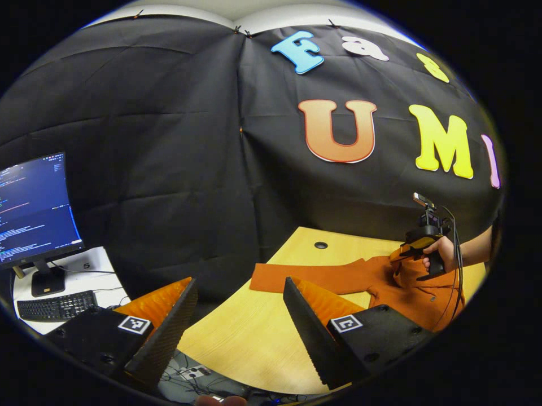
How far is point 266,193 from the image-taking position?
83.2 cm

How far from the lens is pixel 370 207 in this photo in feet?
2.15

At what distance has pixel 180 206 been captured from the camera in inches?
23.94

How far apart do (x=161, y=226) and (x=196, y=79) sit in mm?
712

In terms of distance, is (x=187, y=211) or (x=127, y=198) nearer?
(x=127, y=198)

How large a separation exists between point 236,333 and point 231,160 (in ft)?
2.27

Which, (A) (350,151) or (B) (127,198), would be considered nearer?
(B) (127,198)

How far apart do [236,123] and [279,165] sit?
11.27 inches

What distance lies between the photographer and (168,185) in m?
0.57

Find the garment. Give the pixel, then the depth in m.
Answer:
[335,277], 0.458 m

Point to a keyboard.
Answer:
(55, 305)

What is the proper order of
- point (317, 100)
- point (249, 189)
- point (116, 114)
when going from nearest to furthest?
1. point (116, 114)
2. point (317, 100)
3. point (249, 189)

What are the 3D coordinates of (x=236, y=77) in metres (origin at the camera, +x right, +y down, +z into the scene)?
(-0.134, -0.701, 0.672)

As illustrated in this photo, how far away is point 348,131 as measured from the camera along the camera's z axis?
0.61 metres

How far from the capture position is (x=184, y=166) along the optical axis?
0.60 meters

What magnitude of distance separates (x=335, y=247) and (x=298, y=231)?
20.2cm

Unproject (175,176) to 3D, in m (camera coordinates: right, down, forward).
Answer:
(-0.342, -0.113, 0.580)

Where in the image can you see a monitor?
(24, 208)

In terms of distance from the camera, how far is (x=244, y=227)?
82.9 cm

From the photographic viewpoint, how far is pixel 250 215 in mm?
844
